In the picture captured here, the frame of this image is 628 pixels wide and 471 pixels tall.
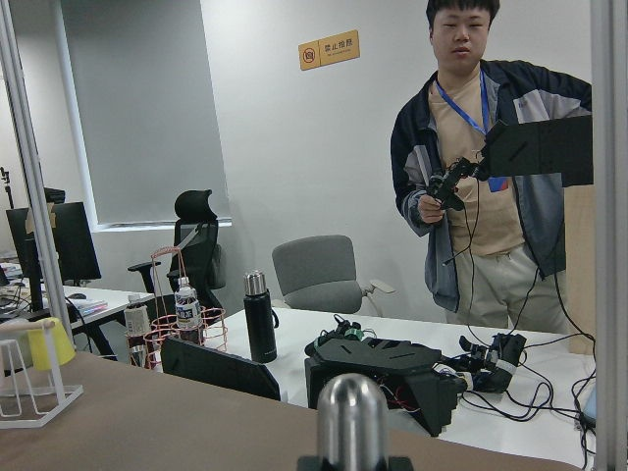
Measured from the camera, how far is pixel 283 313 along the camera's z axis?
1603mm

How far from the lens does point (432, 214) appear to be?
1.364 m

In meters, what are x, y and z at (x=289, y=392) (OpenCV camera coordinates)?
(-0.058, 0.363, 1.043)

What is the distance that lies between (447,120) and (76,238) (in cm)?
146.3

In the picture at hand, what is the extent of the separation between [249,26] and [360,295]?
1.788 metres

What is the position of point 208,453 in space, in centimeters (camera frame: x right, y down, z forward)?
(-15.9, 32.8, 67.6)

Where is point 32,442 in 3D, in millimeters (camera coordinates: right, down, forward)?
(-477, 352, 763)

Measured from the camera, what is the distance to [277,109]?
2.822 meters

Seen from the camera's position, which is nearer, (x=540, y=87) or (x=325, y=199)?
(x=540, y=87)

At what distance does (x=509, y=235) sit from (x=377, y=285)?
0.950 metres

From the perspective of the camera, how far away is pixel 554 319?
56.16 inches

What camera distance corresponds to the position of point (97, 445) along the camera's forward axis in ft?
2.398

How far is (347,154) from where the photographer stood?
2.640 m

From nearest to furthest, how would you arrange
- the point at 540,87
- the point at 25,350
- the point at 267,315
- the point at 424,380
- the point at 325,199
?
the point at 424,380, the point at 25,350, the point at 267,315, the point at 540,87, the point at 325,199

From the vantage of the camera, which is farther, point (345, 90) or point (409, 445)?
point (345, 90)

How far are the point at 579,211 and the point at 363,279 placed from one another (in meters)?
1.808

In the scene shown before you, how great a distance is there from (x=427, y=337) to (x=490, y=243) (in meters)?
0.387

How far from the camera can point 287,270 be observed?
225.6 centimetres

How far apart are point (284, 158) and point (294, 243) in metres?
0.802

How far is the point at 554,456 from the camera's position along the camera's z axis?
734 millimetres

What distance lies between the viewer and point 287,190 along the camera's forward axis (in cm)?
291.4

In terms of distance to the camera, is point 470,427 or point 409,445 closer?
point 409,445

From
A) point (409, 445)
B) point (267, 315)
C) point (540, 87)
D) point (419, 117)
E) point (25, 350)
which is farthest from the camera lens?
point (419, 117)
